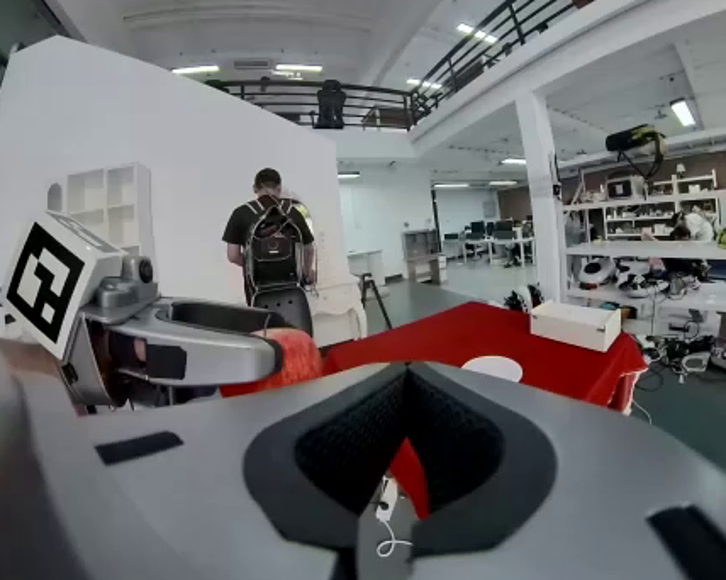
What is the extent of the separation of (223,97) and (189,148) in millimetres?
504

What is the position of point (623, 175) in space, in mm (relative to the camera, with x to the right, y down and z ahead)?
(2161, -895, 1319)

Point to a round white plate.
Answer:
(492, 368)

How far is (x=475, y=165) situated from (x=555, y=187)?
3.677 meters

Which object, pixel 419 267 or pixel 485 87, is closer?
pixel 485 87

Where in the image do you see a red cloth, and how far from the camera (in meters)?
(553, 362), 0.561 meters

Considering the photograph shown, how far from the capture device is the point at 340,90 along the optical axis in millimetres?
3683

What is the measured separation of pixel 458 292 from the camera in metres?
4.238

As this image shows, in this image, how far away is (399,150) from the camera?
3901 millimetres

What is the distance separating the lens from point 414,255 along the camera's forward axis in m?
5.491

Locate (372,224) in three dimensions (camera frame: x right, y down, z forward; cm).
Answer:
(17.5, -138.3, 536.1)

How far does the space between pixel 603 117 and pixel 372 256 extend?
4.909 metres

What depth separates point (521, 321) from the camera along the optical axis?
0.840 m

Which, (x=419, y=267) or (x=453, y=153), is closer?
(x=453, y=153)

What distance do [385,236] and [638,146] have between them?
468.7cm

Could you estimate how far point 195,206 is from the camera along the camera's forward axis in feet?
4.992

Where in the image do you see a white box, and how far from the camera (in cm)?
(577, 324), 56.0 cm

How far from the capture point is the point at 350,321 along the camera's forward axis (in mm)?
2437

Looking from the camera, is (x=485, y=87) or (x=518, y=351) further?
(x=485, y=87)

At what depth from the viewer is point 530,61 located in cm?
149.0
